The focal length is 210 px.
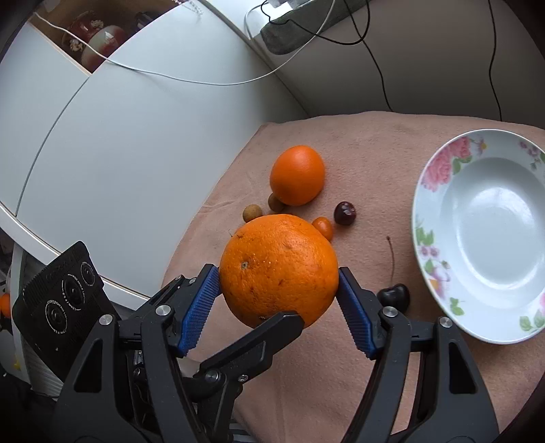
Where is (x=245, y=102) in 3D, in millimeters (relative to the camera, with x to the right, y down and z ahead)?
(-67, -266, 438)

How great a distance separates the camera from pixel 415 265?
0.144 m

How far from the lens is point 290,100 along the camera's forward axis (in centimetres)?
51.4

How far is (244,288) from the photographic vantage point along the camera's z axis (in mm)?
102

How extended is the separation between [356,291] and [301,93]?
0.541m

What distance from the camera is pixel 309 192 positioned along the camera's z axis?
0.240 m

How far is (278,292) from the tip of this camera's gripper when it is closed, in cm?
3.4

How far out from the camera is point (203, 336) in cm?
25.1

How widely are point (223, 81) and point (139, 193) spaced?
29.9 cm

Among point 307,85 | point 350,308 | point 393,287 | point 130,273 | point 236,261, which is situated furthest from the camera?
point 307,85

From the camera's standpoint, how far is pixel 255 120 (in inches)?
18.36

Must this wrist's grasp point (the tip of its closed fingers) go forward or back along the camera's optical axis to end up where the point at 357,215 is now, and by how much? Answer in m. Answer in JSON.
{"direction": "forward", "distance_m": 0.078}

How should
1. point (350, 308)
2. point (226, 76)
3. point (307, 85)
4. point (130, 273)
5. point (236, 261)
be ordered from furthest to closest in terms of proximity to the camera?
1. point (307, 85)
2. point (226, 76)
3. point (130, 273)
4. point (236, 261)
5. point (350, 308)

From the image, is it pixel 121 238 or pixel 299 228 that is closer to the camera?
pixel 299 228

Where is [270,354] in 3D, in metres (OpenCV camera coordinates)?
(-0.002, 0.064, 0.081)

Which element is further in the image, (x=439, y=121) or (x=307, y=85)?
(x=307, y=85)

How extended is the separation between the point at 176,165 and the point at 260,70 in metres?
0.317

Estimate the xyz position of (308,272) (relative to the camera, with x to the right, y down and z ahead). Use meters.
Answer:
(0.016, 0.027, 0.097)

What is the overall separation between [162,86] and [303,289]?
17.02 inches

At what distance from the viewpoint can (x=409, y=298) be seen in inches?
5.27

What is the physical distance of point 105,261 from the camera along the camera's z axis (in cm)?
31.1

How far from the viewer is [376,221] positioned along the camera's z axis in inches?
7.44

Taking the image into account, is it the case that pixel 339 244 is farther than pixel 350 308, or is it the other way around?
pixel 339 244

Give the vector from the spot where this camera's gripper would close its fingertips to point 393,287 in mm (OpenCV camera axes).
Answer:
(89, 18, 5)

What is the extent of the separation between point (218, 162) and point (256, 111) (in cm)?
16.0

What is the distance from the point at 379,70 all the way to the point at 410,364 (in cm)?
44.0

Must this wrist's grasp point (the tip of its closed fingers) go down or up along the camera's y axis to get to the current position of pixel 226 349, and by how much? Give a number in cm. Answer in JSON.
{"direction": "down", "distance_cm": 2.5}
